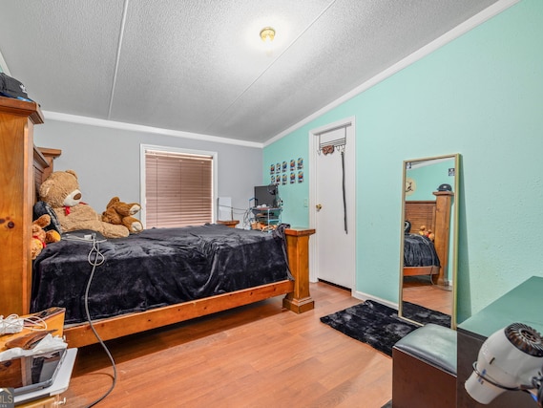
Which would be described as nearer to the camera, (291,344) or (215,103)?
(291,344)

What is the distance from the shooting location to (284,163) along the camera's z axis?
4057mm

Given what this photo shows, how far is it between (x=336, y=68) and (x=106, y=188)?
3098 mm

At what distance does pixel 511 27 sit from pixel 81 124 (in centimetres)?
422

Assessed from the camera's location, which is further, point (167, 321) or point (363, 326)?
point (363, 326)

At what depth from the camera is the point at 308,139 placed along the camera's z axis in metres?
3.57

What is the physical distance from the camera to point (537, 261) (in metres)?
1.73

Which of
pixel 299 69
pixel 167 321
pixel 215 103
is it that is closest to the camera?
pixel 167 321

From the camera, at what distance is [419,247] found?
2.38 m

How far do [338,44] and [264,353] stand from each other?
255cm

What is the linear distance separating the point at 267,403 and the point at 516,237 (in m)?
2.01

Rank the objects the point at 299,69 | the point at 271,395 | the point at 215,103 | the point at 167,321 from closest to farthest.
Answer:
the point at 271,395, the point at 167,321, the point at 299,69, the point at 215,103

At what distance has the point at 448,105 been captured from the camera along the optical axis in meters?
2.20

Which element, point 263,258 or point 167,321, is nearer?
point 167,321

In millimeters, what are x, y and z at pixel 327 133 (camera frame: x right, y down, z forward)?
(760, -973, 3402)

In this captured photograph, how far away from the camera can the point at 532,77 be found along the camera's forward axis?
5.80 feet

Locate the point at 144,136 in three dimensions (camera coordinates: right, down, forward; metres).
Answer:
(-1.80, -0.96, 3.34)

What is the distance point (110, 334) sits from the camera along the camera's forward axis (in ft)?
4.88

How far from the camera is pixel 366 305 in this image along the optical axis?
8.65 ft

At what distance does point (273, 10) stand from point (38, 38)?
1.73m

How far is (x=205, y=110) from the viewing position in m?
3.06

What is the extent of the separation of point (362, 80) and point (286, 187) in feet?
6.05

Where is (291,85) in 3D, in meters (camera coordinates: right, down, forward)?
(0.21, -1.32, 2.74)
